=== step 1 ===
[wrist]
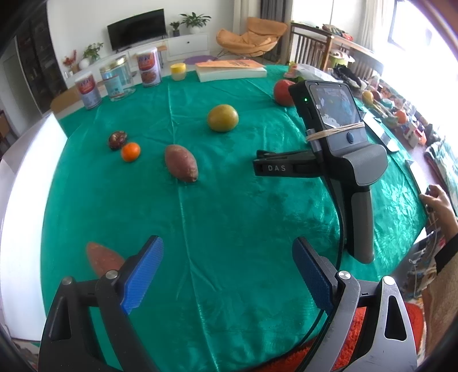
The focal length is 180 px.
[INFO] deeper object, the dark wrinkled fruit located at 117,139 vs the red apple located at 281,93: The red apple
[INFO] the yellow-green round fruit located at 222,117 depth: 11 inches
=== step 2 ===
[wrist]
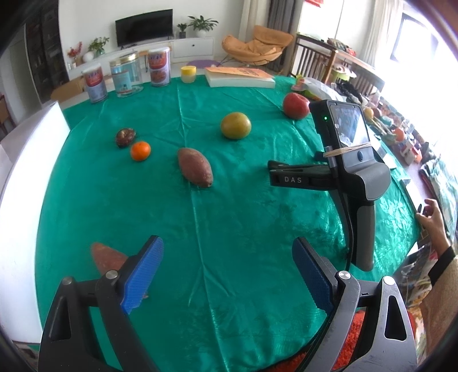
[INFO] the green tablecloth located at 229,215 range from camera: 9 inches
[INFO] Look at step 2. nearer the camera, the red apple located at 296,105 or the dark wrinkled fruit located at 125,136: The dark wrinkled fruit
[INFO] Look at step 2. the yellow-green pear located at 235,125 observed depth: 11 inches
